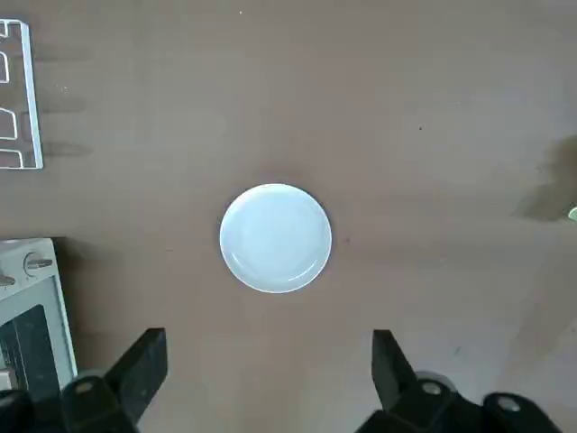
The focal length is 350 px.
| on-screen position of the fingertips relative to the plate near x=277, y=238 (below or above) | below |
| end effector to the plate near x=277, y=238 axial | 0.431 m |
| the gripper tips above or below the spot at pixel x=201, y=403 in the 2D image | above |
